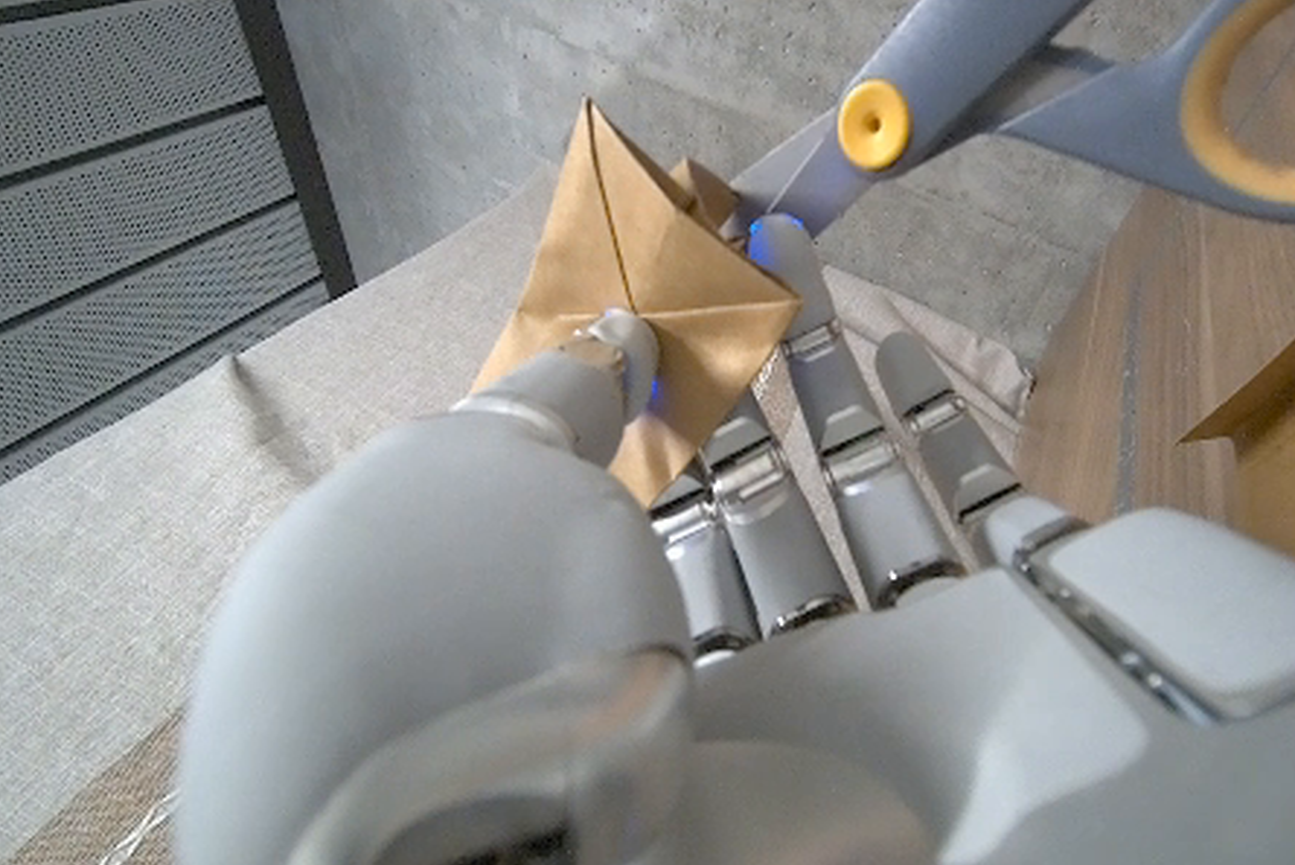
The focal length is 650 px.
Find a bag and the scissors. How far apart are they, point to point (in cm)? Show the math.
Bag: at (632, 295), depth ≈ 12.3 cm
Scissors: at (1182, 74), depth ≈ 11.1 cm
Difference in the image plane ≈ 10.1 cm
Depth difference = 12.3 − 11.1 = 1.2 cm
Straight-line distance = √(difference in the image plane² + depth difference²) = √(10.1² + 1.2²) = 10.2 cm
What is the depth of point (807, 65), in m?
0.902
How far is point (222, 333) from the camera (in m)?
1.408
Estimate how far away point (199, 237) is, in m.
1.296
